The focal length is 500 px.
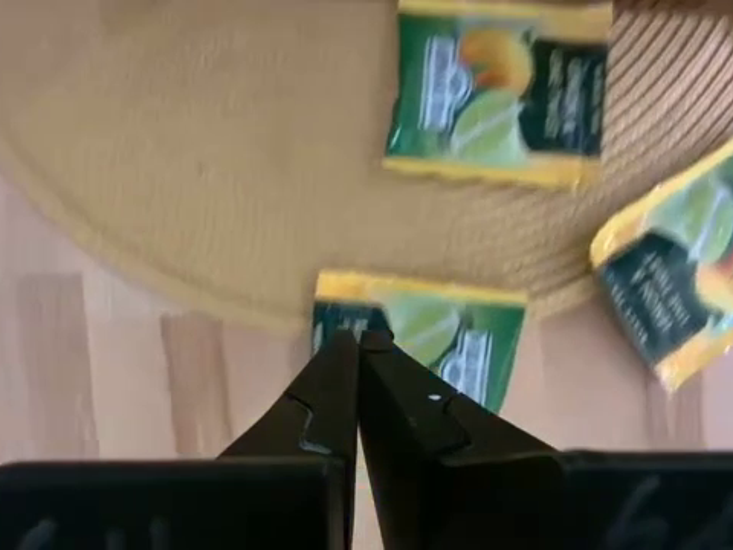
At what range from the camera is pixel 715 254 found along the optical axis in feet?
0.612

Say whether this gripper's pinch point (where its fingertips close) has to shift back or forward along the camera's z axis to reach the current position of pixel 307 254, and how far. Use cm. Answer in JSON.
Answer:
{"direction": "forward", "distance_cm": 7.8}

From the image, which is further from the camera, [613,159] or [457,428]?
[613,159]

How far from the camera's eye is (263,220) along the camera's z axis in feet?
0.616

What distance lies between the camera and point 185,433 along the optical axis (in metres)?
0.190

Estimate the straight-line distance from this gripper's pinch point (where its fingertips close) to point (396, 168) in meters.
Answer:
0.098

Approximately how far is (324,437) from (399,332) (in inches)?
4.83

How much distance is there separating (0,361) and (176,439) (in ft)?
0.259

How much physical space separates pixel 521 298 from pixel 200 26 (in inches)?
6.22

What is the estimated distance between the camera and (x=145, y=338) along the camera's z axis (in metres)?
0.188

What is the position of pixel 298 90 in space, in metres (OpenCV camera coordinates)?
(-0.026, -0.070, 0.187)

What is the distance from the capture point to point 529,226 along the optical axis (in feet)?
0.626

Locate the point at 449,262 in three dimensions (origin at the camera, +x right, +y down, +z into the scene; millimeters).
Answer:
(30, -5, 190)

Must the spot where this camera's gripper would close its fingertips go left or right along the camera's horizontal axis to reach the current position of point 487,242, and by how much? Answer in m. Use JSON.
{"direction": "right", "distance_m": 0.045}

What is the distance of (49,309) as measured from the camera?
0.186 m

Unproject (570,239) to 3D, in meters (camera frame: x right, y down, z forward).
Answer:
(0.074, -0.013, 0.192)

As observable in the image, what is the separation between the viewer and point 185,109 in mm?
185

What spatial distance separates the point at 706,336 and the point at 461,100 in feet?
0.399

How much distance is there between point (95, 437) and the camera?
18.9 cm

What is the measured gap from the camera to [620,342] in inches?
7.64

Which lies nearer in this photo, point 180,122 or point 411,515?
point 411,515

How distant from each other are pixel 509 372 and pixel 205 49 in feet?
0.544

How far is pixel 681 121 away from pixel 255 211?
0.160 metres

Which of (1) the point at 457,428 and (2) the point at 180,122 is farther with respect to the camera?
(2) the point at 180,122

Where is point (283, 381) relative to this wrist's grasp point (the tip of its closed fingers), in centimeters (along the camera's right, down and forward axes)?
(-3.1, 2.3, 8.0)
